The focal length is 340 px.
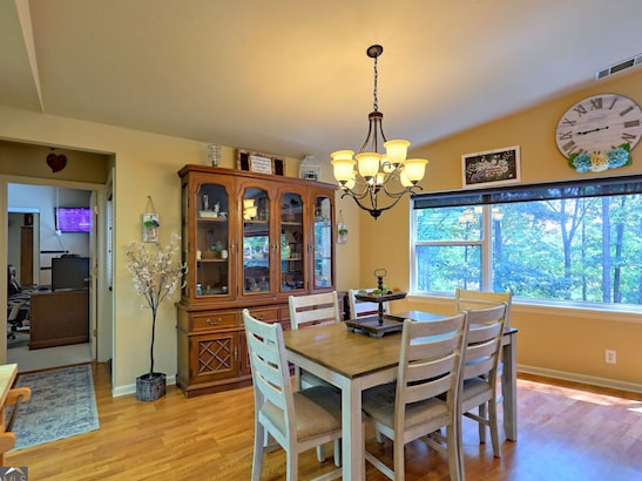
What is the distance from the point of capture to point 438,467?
2.02m

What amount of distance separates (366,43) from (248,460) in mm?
2800

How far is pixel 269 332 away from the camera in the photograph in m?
1.60

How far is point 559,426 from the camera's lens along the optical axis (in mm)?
2470

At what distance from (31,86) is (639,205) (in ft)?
16.5

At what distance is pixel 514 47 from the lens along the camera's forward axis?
2467 millimetres

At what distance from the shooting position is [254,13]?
1.95 m

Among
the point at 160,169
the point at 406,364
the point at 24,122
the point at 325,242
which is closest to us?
the point at 406,364

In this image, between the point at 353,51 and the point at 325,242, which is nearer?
the point at 353,51

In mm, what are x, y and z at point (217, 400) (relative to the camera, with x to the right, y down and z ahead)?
(-895, 1391, 2979)

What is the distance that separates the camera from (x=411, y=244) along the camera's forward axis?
14.4 ft

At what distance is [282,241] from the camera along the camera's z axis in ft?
12.0

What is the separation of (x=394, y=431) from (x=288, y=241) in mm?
2398

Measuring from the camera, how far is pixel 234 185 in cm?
329

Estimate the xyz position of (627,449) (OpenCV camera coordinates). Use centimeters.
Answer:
(198, 136, 216)

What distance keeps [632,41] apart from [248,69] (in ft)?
9.45

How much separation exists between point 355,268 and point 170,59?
336cm

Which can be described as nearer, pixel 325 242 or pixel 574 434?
pixel 574 434

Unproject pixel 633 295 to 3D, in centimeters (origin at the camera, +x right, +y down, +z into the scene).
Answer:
(297, 52, 317)

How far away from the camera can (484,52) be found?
8.19ft

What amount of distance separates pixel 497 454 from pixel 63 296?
5411 millimetres

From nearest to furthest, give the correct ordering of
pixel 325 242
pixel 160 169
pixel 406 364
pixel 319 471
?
pixel 406 364, pixel 319 471, pixel 160 169, pixel 325 242
